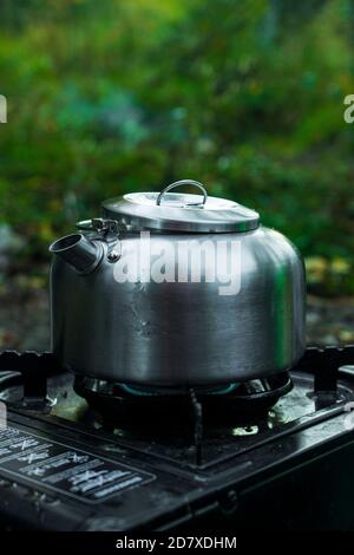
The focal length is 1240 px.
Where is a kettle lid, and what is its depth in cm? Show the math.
Pixel: (181, 211)
Edge pixels: (102, 206), (259, 216)
Size in the image = √((259 − 102)² + (216 − 206)²) = 157 px
Physical size ≈ 9.9 cm
Depth = focal length × physical size ÷ size in the image = 1240 × 9.9 ÷ 157 = 78.2 cm
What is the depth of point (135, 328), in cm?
75.1
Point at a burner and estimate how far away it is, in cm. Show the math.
Pixel: (181, 398)
Edge pixels: (86, 400), (292, 386)
Size in the image = √((292 − 86)² + (400 − 386)²) = 206 px
Physical size ≈ 13.3 cm
Depth = focal length × physical size ÷ size in the image = 1240 × 13.3 ÷ 206 = 80.1 cm
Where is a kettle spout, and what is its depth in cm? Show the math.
Pixel: (78, 252)
Edge pixels: (52, 243), (100, 260)
Size in the image = √((100 − 52)² + (260 − 243)²) = 51 px
Physical size ≈ 3.2 cm
Depth = focal length × physical size ÷ size in the image = 1240 × 3.2 ÷ 51 = 77.8 cm
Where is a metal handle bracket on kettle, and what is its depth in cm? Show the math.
Pixel: (184, 183)
Edge pixels: (161, 191), (207, 193)
Size in the image = √((207 − 161)² + (193 − 191)²) = 46 px
Physical size ≈ 2.9 cm
Depth = focal length × physical size ÷ size in the image = 1240 × 2.9 ÷ 46 = 78.2 cm
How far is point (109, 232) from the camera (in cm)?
78.5
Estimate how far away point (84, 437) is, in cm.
78.1
